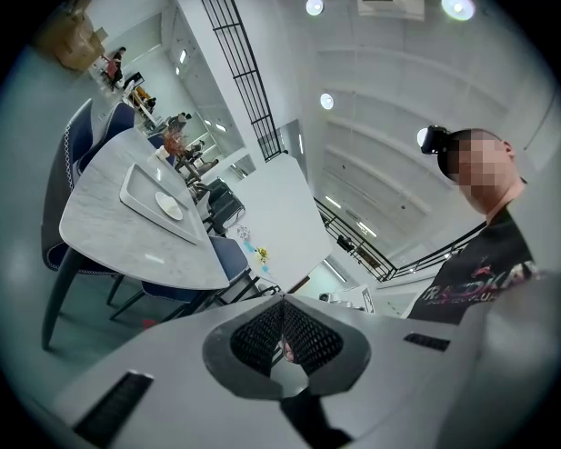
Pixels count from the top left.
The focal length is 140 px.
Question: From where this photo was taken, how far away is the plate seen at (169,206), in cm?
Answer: 50.1 cm

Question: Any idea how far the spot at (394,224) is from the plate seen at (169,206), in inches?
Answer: 252.1 in

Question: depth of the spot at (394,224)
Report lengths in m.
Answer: 4.535 m

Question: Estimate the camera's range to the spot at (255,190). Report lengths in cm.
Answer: 402.2 cm

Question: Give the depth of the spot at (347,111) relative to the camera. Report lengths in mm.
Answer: 3420 mm

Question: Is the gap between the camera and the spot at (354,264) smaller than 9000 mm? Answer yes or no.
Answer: yes

